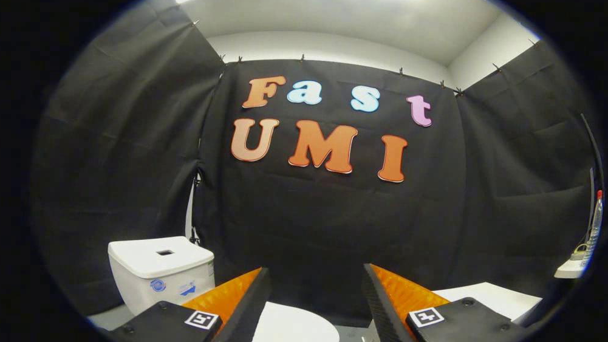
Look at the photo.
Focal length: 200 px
the surface at x=368, y=234 depth (from camera)	98.9 centimeters
measured depth of the surface at x=363, y=189	104.9 centimeters
the surface at x=263, y=95 depth from viewpoint	128.5 centimeters
the surface at x=420, y=230 vs the surface at x=368, y=102 nearer camera	the surface at x=420, y=230
estimated depth of the surface at x=265, y=177	114.4 centimeters
the surface at x=389, y=100 camera range	114.5 centimeters
